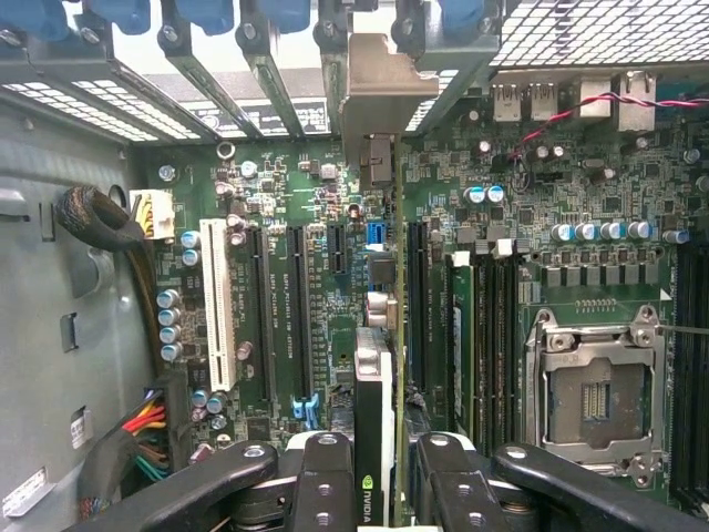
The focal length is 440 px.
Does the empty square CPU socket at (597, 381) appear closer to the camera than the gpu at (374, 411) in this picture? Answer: No.
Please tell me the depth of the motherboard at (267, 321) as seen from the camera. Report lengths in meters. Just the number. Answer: 0.227
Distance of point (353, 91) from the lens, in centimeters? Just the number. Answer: 10.9
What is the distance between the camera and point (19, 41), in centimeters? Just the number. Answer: 11.1
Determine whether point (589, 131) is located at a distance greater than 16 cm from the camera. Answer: Yes.
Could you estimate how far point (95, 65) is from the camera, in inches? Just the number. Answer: 4.5
